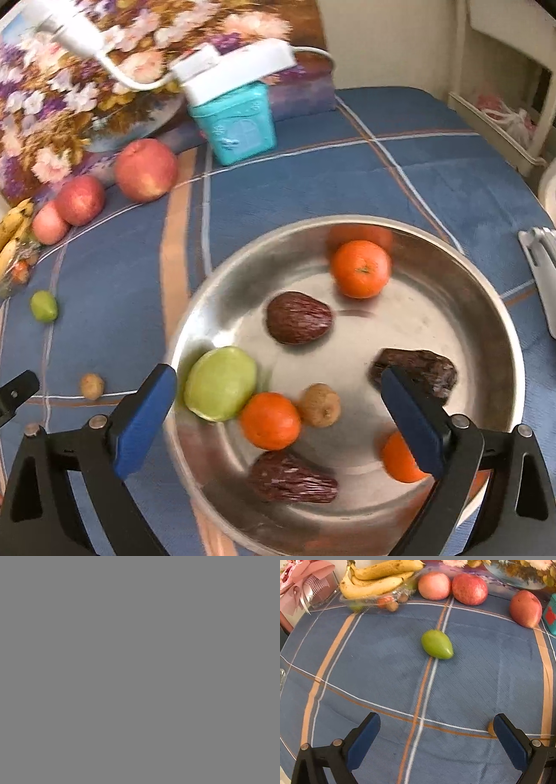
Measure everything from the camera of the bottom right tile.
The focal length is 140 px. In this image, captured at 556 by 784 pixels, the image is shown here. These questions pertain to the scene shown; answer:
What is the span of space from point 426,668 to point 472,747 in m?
0.134

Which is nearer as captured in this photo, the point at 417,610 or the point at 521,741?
the point at 521,741

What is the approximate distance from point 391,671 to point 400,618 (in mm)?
118

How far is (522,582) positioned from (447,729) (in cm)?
36.0

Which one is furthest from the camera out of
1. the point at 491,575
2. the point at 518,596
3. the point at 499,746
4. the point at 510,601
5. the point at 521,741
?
the point at 510,601

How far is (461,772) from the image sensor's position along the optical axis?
0.452 feet

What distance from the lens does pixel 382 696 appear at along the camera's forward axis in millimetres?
201

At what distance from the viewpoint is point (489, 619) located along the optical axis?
229 mm

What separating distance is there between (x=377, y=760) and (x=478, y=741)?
0.475 feet

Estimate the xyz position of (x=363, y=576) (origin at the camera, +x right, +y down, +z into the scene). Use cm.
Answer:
(-13.7, -22.4, 24.6)

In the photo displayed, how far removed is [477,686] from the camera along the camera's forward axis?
182 mm

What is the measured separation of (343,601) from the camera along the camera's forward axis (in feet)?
0.861

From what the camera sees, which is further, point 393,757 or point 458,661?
point 458,661

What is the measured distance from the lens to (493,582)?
239 mm

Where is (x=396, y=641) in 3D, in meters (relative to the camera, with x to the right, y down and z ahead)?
(-0.040, -0.056, 0.239)

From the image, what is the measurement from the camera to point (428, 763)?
151mm

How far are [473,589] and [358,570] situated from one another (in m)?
0.271

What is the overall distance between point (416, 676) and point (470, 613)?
16.6 cm

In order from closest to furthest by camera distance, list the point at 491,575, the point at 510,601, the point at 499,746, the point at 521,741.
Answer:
the point at 521,741
the point at 499,746
the point at 491,575
the point at 510,601

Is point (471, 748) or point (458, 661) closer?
point (471, 748)

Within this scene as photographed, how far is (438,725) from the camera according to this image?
0.560ft

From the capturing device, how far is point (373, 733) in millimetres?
93

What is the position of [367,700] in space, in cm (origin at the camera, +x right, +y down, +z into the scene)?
(-7.9, 4.5, 20.1)
